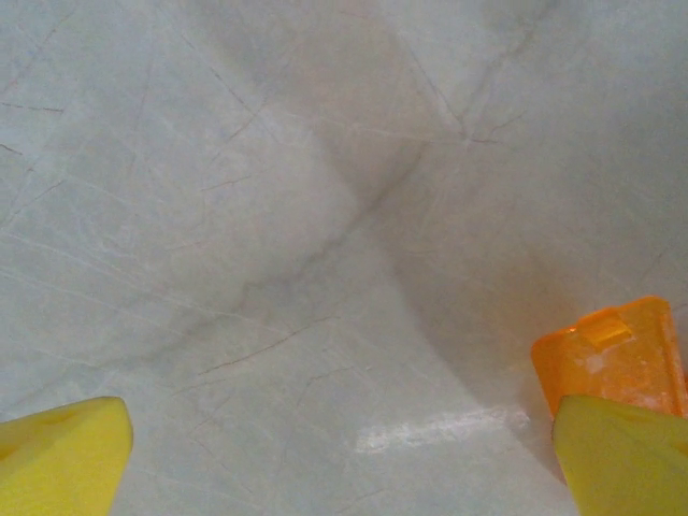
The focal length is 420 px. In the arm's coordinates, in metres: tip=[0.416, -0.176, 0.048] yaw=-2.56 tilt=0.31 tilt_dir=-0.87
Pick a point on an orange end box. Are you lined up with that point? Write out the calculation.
Orange end box: at (619, 355)
Where the gripper would land: (344, 368)
Gap right in the picture ≈ 0.074 m
Gap up in the picture ≈ 0.007 m
Picture right, in the arm's axes = (cos(yaw), sin(yaw)) = (cos(-2.56), sin(-2.56)) = (-0.836, -0.549)
Picture up, in the arm's axes = (-sin(yaw), cos(yaw)) = (0.549, -0.836)
Move = gap right × picture right + gap up × picture up = 0.074 × (-0.836, -0.549) + 0.007 × (0.549, -0.836) = (-0.058, -0.046) m
New position = tip + move = (0.416, -0.176) + (-0.058, -0.046) = (0.358, -0.222) m
Distance to move = √((-0.058)² + (-0.046)²) = 0.074 m
Lined up (within 0.02 m)? 0.074 ≥ 0.02, so no
